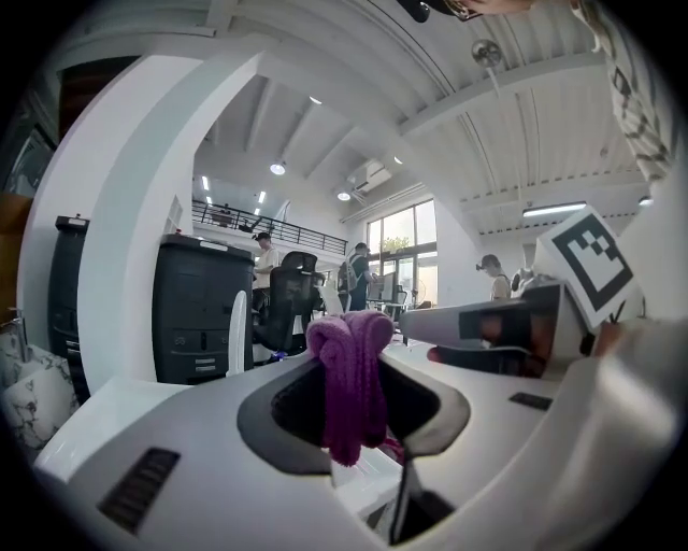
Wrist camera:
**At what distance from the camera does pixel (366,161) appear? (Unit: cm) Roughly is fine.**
Roughly 498 cm.

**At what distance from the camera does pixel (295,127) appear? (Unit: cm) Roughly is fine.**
Roughly 380 cm.

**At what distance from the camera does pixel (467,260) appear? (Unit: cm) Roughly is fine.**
Roughly 389 cm.

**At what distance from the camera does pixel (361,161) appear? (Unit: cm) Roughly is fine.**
Roughly 502 cm.

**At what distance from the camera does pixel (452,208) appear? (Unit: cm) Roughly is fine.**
Roughly 231 cm.

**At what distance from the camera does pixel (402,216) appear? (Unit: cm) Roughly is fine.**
Roughly 586 cm.

